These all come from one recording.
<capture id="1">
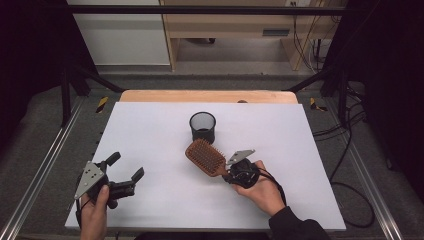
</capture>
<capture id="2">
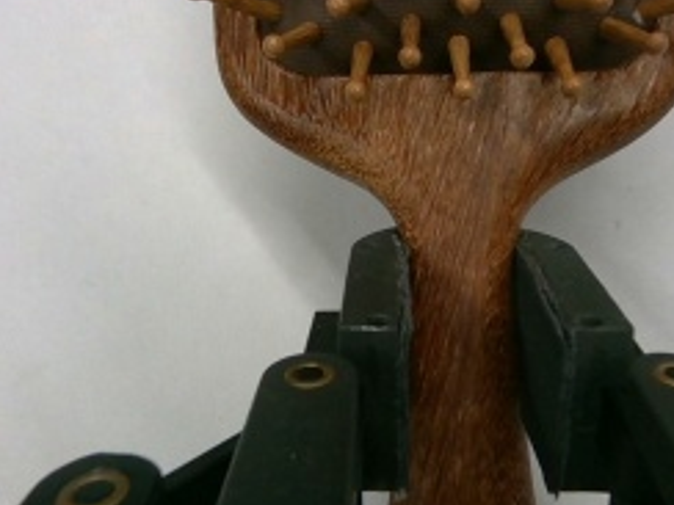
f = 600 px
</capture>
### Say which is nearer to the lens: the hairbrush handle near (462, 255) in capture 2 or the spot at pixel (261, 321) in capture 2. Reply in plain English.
Comparing the hairbrush handle near (462, 255) in capture 2 with the spot at pixel (261, 321) in capture 2, the nearer to the camera is the hairbrush handle near (462, 255) in capture 2.

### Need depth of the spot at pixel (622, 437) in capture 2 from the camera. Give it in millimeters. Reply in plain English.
Along the camera's viewing axis, the spot at pixel (622, 437) in capture 2 is 62 millimeters out.

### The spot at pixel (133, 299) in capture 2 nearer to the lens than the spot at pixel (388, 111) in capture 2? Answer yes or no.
No

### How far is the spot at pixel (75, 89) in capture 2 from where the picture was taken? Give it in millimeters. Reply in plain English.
Along the camera's viewing axis, the spot at pixel (75, 89) in capture 2 is 161 millimeters out.

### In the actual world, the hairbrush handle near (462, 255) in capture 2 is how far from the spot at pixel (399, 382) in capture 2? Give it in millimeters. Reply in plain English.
Going straight from the hairbrush handle near (462, 255) in capture 2 to the spot at pixel (399, 382) in capture 2 covers 23 millimeters.

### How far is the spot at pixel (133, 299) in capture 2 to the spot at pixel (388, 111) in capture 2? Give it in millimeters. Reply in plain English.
Measured point to point, the spot at pixel (133, 299) in capture 2 and the spot at pixel (388, 111) in capture 2 are 83 millimeters apart.

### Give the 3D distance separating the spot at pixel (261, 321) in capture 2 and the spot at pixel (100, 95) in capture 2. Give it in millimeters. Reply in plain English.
The distance from the spot at pixel (261, 321) in capture 2 to the spot at pixel (100, 95) in capture 2 is 74 millimeters.

